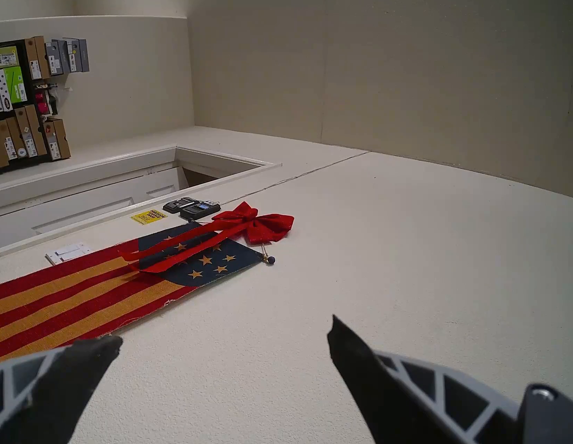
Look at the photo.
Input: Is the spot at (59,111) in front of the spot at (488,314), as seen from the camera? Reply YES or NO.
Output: NO.
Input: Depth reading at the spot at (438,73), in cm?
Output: 173.0 cm.
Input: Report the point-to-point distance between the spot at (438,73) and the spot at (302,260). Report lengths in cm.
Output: 137.5 cm.
